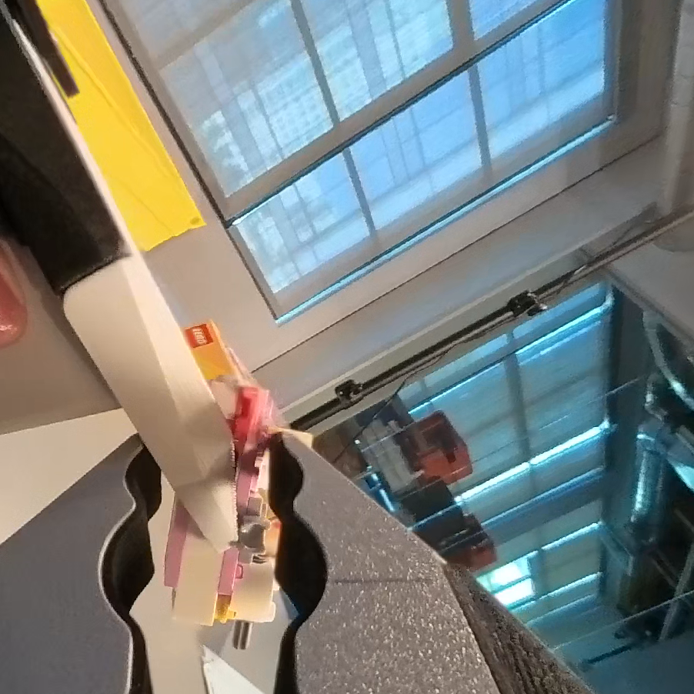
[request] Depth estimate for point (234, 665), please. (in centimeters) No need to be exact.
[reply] 34
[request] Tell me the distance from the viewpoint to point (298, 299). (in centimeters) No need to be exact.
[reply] 391
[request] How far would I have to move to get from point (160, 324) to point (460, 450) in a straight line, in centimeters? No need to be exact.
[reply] 447
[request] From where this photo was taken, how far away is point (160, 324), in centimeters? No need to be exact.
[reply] 11
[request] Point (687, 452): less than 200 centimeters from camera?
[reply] no
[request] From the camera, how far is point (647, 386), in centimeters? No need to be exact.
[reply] 490
